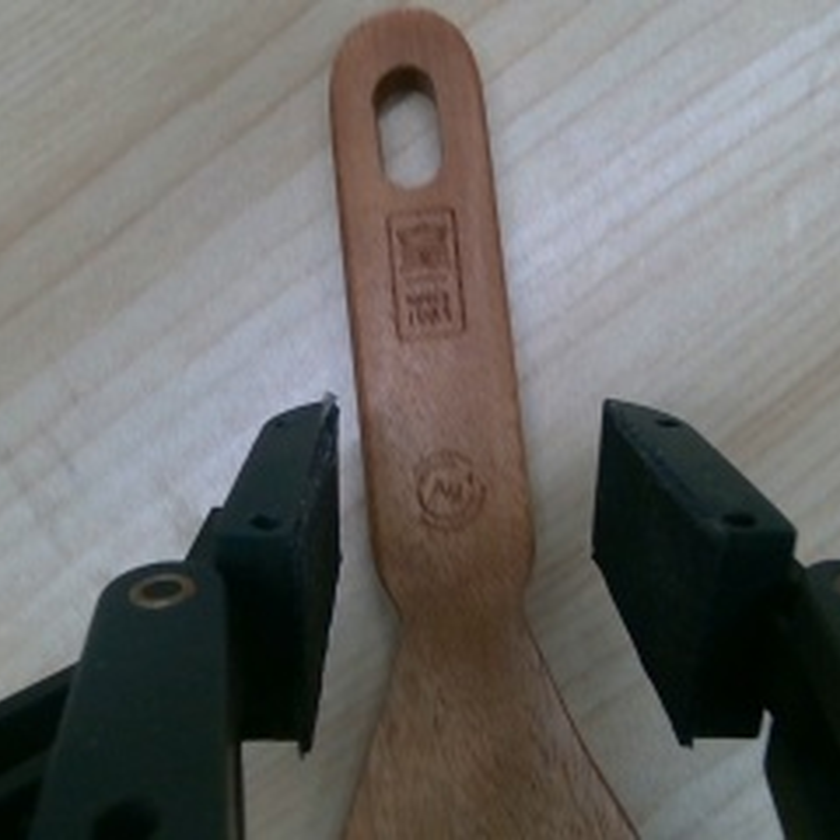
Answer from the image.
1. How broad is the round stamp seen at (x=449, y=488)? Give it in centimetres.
1.0 centimetres.
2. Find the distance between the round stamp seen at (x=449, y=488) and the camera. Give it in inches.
4.6 inches.
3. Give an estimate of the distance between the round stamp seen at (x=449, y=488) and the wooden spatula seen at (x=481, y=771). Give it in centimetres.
4.0 centimetres.
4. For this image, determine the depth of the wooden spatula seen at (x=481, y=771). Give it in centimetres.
10.3 centimetres.
